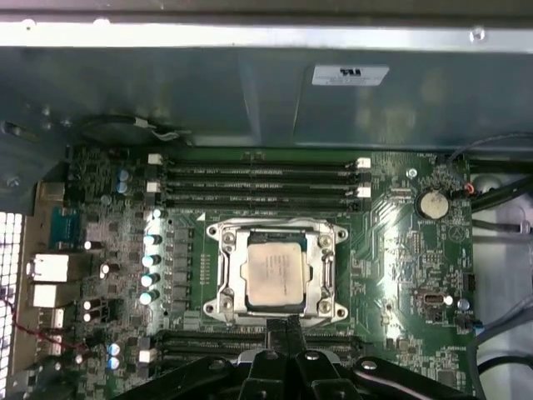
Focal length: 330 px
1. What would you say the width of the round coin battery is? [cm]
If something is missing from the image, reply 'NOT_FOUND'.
Looks like 2.2 centimeters.
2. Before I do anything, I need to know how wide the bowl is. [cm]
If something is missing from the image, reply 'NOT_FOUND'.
NOT_FOUND
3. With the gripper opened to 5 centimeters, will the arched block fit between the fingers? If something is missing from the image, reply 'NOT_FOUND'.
NOT_FOUND
